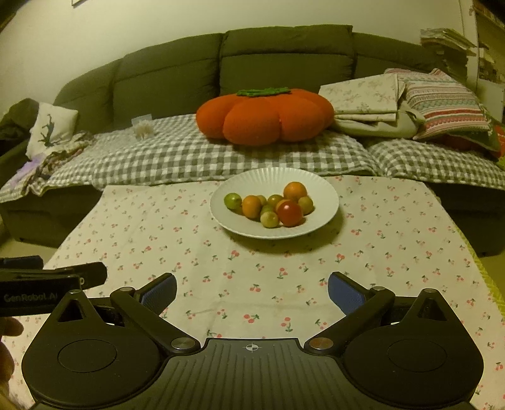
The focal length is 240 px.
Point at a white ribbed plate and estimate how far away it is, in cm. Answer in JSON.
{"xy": [264, 181], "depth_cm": 46.0}
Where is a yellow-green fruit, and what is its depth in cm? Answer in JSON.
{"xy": [305, 202], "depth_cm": 37.0}
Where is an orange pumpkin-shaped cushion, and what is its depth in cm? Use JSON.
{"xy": [284, 114], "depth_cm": 47.6}
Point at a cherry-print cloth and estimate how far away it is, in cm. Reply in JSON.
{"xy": [390, 235], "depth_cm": 33.8}
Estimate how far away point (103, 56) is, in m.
0.962
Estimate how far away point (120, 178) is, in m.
0.543
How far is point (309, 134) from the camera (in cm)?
49.7
